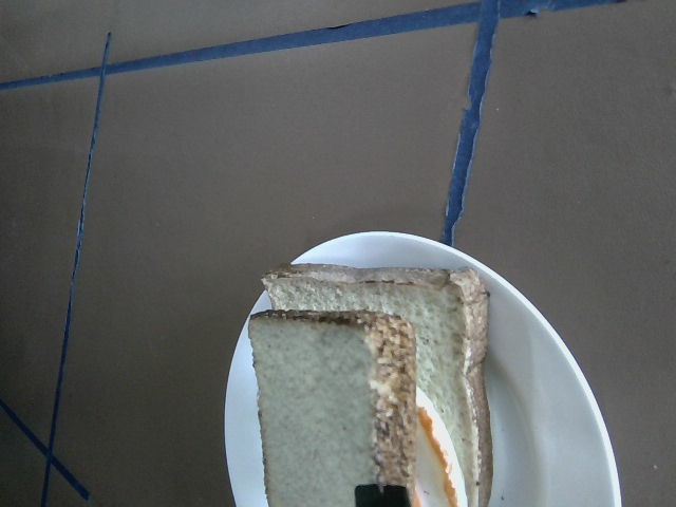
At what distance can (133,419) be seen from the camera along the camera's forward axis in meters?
0.40

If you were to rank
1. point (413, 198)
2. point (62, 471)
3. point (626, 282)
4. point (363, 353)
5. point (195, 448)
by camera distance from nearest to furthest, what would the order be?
point (363, 353)
point (626, 282)
point (413, 198)
point (195, 448)
point (62, 471)

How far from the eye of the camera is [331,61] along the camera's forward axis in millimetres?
294

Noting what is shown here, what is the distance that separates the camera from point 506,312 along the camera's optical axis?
0.609ft

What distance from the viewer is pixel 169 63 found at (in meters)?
0.41

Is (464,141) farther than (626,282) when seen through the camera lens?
Yes

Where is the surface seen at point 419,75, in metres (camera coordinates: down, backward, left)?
(-0.092, -0.255, -0.042)

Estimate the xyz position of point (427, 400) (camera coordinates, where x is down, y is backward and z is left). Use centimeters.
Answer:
(5.8, -19.1, -3.4)

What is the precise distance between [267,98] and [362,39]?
0.260 ft

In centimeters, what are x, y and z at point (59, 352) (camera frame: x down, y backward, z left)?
(10.2, -49.3, 28.3)

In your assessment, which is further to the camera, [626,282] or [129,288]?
[129,288]

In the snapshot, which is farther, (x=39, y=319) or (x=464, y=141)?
(x=39, y=319)

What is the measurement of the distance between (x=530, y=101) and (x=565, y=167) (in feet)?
0.11

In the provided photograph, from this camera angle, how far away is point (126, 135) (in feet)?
1.45

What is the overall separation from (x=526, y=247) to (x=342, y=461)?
0.12 m

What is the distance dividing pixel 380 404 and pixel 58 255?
47.9 centimetres

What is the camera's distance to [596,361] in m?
0.19

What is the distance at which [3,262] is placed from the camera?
2.002ft

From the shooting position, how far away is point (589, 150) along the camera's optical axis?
0.661ft

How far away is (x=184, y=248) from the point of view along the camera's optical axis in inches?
14.67

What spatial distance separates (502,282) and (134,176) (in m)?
0.35

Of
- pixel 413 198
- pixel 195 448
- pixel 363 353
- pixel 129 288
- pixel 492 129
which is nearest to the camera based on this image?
pixel 363 353

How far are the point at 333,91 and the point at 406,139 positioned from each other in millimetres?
64
